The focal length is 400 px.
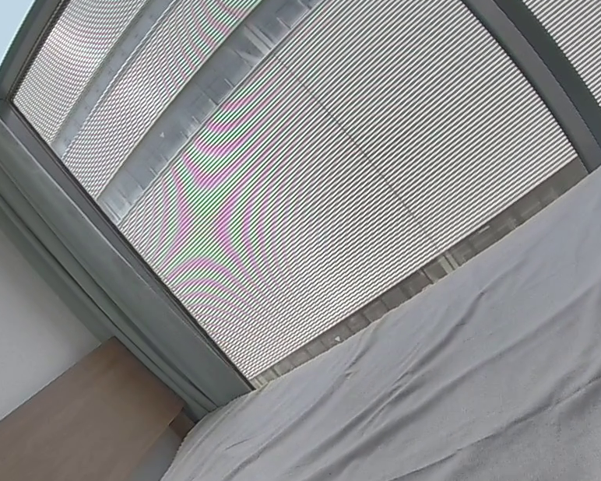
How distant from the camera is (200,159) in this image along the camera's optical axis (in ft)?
4.411

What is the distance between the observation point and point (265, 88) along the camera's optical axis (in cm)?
125.2

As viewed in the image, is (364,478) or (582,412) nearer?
(582,412)

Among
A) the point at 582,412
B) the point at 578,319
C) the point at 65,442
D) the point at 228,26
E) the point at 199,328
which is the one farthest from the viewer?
the point at 199,328

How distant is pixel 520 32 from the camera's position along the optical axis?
0.954 m

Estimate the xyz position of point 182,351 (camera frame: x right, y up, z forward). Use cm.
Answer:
(-41.6, -38.8, 135.4)

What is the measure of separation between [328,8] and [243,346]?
1.156m

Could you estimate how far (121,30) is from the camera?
1306mm

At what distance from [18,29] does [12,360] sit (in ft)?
4.346

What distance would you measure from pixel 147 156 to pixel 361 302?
2.953 feet

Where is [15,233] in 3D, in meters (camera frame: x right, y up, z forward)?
(-1.137, 0.070, 1.391)

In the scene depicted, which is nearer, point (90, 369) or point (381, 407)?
point (381, 407)

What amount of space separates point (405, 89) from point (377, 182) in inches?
11.22

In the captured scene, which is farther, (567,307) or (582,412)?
(567,307)

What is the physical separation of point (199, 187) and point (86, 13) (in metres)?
0.816

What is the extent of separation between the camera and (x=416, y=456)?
0.515m

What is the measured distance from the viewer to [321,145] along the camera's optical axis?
1255 millimetres

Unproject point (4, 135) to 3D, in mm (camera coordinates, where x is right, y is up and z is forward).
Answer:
(-1107, 454, 1303)

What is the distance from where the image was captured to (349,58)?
1.184 m

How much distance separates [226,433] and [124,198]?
936mm

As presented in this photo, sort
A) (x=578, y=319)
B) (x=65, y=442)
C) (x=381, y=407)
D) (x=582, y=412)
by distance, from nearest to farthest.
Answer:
(x=582, y=412), (x=578, y=319), (x=381, y=407), (x=65, y=442)

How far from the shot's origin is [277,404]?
3.511 feet

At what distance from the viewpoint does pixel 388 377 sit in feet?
2.593
